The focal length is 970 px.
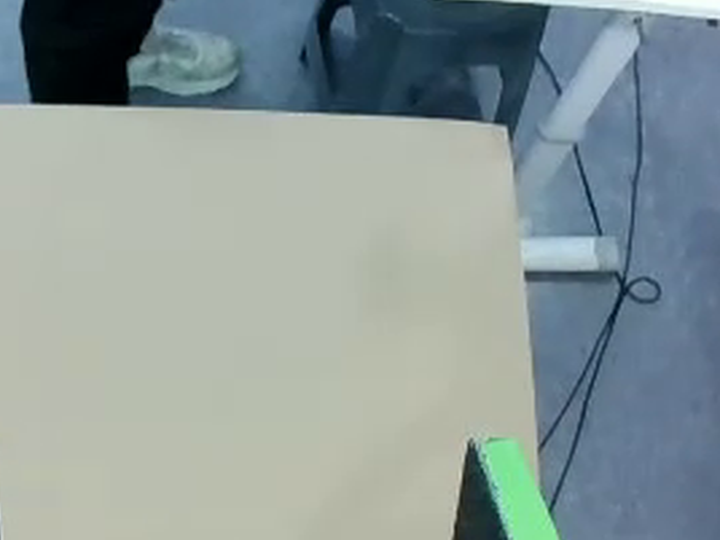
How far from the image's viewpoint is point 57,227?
642 millimetres

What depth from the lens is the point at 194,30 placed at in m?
1.765

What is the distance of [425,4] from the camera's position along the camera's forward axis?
133.4 cm

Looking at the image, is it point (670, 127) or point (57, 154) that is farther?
point (670, 127)

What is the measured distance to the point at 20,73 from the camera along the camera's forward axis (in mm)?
1675

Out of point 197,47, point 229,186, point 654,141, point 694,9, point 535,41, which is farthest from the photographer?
point 654,141

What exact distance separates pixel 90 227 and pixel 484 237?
277 millimetres

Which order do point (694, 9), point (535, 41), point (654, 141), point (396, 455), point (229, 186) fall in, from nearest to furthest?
point (396, 455) → point (229, 186) → point (694, 9) → point (535, 41) → point (654, 141)

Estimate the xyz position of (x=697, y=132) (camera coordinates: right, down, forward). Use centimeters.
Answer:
(68.1, -26.4, 185.8)

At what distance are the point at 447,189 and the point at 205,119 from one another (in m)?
0.182

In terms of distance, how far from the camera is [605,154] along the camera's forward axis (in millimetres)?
1804

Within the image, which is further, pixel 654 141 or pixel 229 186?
pixel 654 141

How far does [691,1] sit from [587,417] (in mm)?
935

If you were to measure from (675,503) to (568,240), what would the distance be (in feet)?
1.614

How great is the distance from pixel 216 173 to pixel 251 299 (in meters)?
0.097

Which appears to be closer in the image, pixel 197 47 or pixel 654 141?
pixel 197 47

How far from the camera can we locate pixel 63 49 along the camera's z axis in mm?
1205

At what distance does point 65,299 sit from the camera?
624 mm

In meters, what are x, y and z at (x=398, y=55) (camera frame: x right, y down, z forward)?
(0.060, -0.302, 1.355)

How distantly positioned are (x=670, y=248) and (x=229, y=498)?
134.5cm

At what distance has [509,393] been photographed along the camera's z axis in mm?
649

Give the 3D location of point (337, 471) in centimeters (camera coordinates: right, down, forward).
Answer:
(-1.3, 12.8, 61.2)

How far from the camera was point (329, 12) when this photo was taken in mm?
1643
